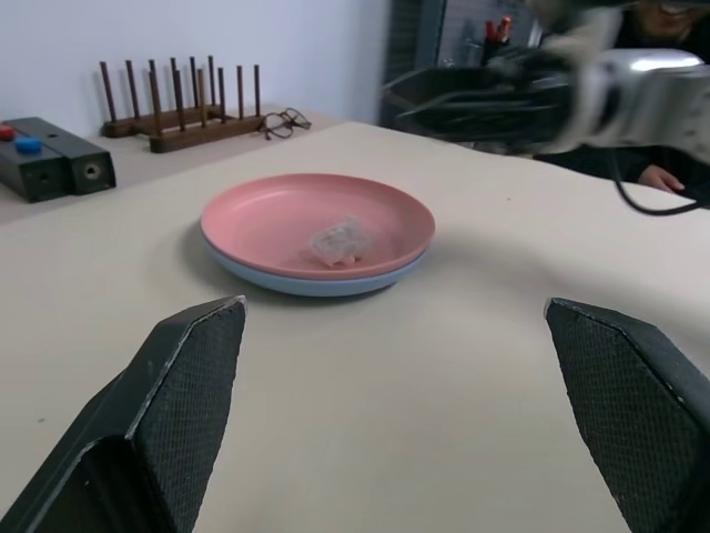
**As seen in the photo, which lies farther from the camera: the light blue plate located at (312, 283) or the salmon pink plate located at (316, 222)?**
salmon pink plate

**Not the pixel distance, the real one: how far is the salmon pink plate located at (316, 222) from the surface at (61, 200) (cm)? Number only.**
25.5

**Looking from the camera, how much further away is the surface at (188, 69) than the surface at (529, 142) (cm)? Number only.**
41.7

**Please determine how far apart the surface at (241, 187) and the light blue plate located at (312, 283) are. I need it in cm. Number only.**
16.1

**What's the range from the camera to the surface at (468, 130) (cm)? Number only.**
26.0

